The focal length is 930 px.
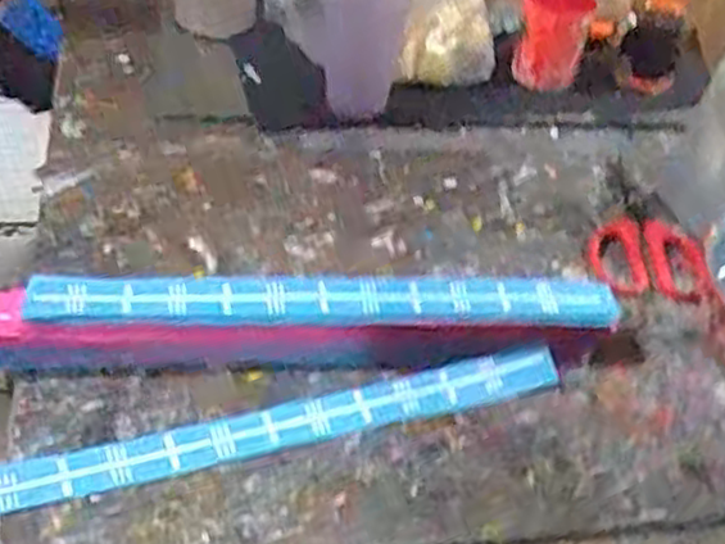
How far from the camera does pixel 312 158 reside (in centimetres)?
81.7

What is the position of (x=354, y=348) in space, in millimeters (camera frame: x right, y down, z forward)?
(-5, 51, 623)

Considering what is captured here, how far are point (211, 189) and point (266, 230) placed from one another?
6.3 centimetres

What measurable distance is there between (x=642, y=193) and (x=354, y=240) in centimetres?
26.5

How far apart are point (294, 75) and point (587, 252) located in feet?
1.193

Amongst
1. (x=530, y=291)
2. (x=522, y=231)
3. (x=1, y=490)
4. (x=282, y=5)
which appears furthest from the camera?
(x=282, y=5)

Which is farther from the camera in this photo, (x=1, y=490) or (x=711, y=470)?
(x=711, y=470)

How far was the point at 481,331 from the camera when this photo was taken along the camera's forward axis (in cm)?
64.4

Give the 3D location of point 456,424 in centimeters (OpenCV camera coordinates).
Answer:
(6.1, 10.0, 60.7)

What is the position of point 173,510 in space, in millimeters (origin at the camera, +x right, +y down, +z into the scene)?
(-109, 138, 536)

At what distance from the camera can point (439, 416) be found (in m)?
0.615

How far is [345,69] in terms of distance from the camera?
3.013 ft

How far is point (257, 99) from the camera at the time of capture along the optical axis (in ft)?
3.098

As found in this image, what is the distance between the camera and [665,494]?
0.587 m

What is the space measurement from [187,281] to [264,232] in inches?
5.75

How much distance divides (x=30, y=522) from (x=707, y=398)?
0.454m

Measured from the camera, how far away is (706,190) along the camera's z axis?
2.537 ft

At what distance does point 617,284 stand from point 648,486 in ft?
0.630

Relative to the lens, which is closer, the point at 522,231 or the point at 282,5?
the point at 522,231

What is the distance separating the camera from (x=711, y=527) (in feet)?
1.878

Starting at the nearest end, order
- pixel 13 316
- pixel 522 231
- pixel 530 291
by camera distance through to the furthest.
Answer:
pixel 13 316 → pixel 530 291 → pixel 522 231

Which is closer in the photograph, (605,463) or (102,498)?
(102,498)

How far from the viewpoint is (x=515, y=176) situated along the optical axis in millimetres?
835
